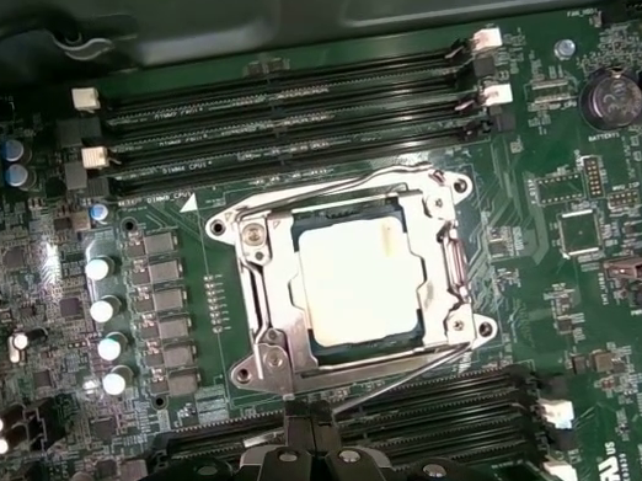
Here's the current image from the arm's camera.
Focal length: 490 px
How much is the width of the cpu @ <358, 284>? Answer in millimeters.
44 mm.
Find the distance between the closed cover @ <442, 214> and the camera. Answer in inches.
7.1 in.
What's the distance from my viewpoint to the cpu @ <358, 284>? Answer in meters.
0.176 m.
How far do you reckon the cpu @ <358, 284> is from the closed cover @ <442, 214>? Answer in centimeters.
4.1 cm.
